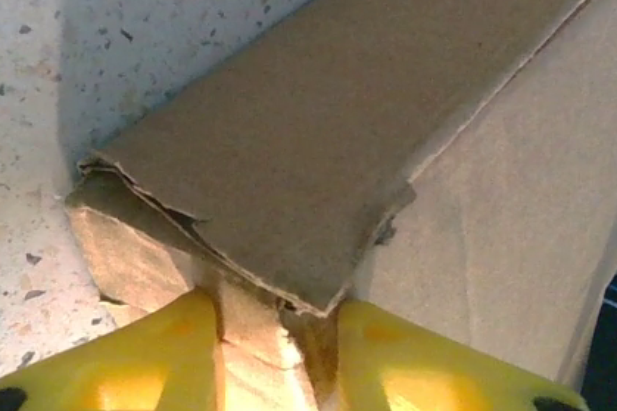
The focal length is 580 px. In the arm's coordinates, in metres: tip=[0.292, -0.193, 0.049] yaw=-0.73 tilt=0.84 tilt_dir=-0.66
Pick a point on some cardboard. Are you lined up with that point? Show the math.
Cardboard: pixel (414, 148)
Spot straight below the gripper: (277, 335)
Offset right in the picture ≈ 0.025 m
Offset up in the picture ≈ 0.028 m
Picture right, in the arm's axes = (cos(yaw), sin(yaw)) = (cos(-0.73), sin(-0.73)) = (0.745, -0.667)
Picture up, in the arm's axes = (-sin(yaw), cos(yaw)) = (0.667, 0.745)
Move = offset right · picture right + offset up · picture up = 0.025 · (0.745, -0.667) + 0.028 · (0.667, 0.745) = (0.037, 0.004) m
Goal = tip + move = (0.292, -0.193) + (0.037, 0.004) = (0.329, -0.189) m
Length of the move = √(0.037² + 0.004²) = 0.037 m
Lined up (within 0.02 m)? 0.037 ≥ 0.02, so no
